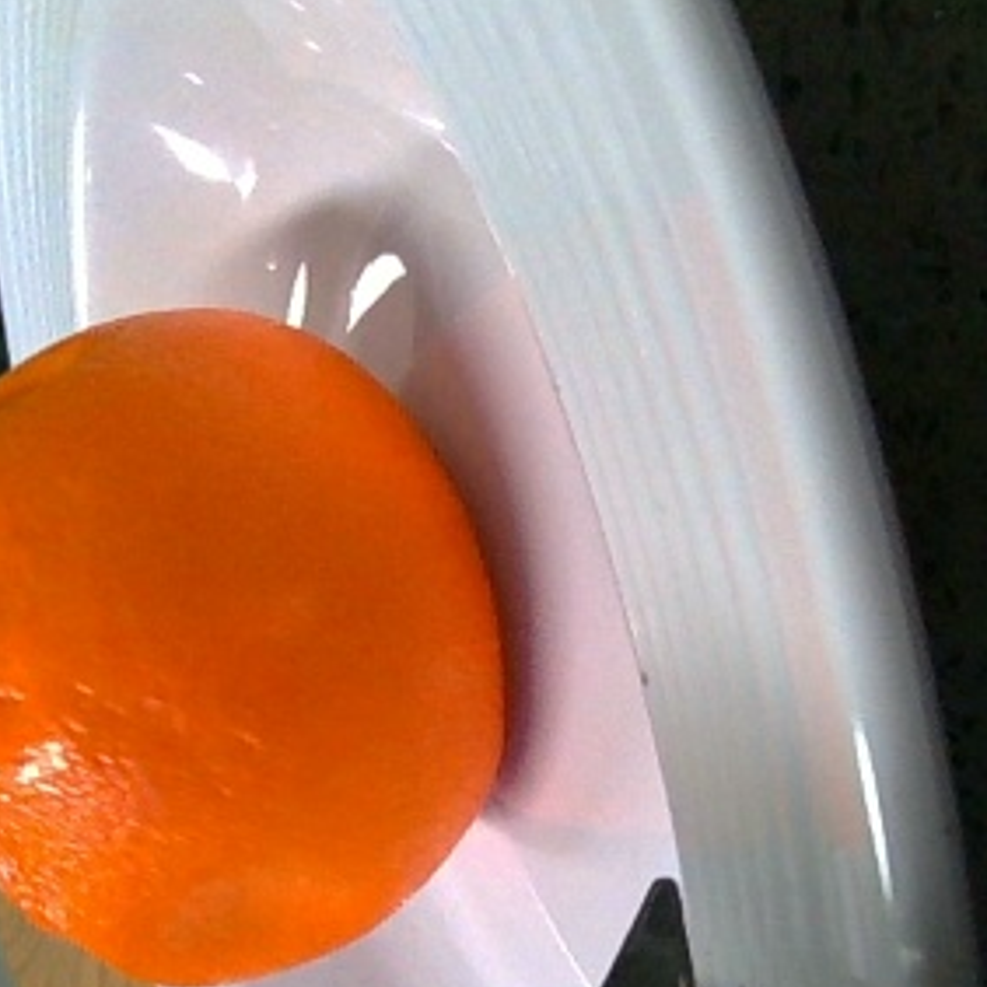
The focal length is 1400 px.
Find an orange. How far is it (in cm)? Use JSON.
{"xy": [190, 586], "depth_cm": 12.3}
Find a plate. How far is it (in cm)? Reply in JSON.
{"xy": [446, 96], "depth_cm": 7.5}
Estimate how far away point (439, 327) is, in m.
0.14
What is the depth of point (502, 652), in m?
0.15
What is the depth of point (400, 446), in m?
0.14
